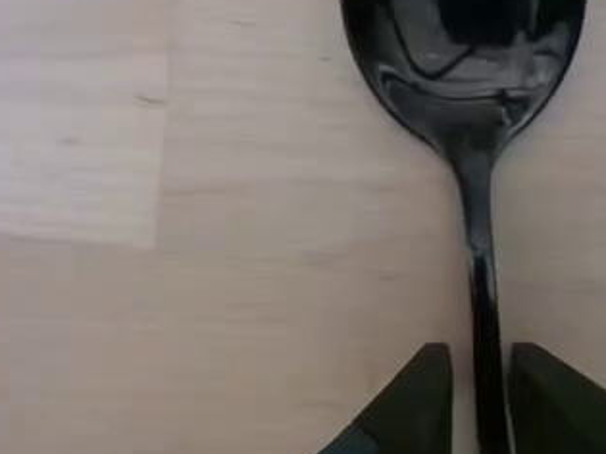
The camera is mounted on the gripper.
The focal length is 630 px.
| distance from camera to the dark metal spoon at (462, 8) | 9cm. |
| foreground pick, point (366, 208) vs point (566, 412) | Point (566, 412). |
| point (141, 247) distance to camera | 11cm. |
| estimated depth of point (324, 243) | 10cm. |
